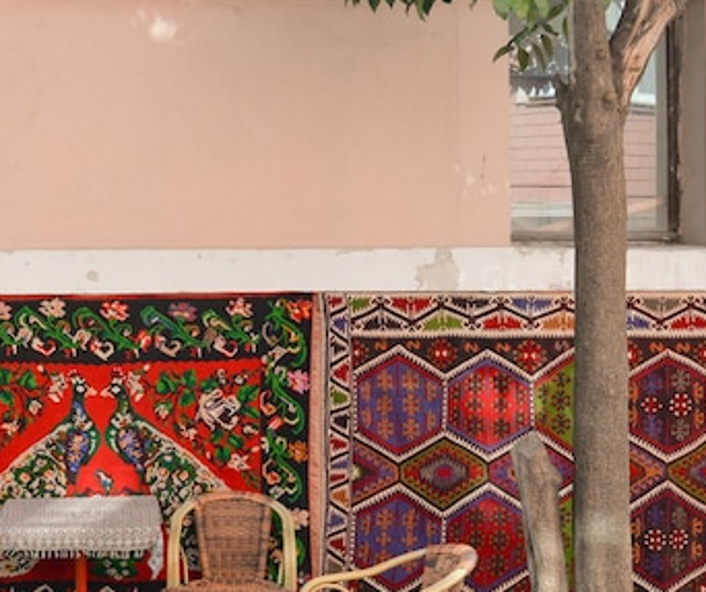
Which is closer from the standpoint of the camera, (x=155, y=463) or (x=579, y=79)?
(x=579, y=79)

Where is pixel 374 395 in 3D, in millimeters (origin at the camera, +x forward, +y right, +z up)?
(8008, 109, -500)

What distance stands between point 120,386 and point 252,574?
3.76 feet

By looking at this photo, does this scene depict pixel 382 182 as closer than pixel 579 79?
No

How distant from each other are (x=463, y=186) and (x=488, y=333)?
76 centimetres

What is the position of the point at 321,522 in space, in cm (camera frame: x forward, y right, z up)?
(797, -16, -114)

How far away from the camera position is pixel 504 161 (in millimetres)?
8159

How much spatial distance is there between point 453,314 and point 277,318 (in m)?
0.89

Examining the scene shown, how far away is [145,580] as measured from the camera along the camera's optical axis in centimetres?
794

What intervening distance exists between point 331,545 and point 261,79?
93.9 inches

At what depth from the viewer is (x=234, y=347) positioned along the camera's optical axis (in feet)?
26.2

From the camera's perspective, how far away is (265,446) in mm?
7973

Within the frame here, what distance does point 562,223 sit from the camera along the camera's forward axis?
8556 millimetres

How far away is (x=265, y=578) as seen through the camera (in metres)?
7.94

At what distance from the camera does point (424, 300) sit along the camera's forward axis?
318 inches

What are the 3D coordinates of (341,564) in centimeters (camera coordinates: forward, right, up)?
(799, -6, -135)

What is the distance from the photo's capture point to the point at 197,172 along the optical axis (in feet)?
26.3

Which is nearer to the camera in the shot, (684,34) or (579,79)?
(579,79)

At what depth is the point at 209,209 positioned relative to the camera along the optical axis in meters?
8.01

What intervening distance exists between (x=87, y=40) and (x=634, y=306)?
10.1 feet

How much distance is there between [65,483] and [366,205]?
2069 mm
